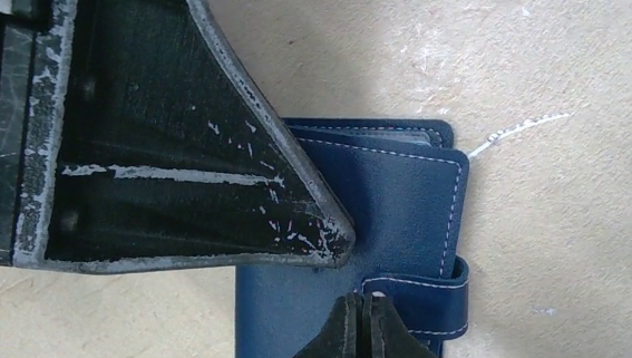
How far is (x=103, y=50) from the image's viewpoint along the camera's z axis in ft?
0.347

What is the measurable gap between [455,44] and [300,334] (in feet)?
0.356

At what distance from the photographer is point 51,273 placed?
230 mm

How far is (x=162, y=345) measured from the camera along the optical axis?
8.31 inches

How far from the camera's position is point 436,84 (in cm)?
15.5

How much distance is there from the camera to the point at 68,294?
228mm

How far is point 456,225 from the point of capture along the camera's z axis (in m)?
0.146

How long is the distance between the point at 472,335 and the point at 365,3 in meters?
0.117

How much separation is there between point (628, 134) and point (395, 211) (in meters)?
0.074

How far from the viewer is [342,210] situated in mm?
145

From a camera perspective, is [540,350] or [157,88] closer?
[157,88]

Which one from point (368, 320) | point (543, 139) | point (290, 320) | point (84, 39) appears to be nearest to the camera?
point (84, 39)

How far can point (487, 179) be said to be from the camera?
15.2 centimetres

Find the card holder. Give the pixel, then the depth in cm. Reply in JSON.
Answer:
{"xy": [398, 206], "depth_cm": 14.9}

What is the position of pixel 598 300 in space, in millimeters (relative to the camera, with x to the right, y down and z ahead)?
(89, 39, 142)

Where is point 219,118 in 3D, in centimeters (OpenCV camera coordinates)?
(-2.2, -1.4, 11.8)

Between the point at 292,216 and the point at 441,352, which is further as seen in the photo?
the point at 441,352

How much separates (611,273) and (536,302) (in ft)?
0.081
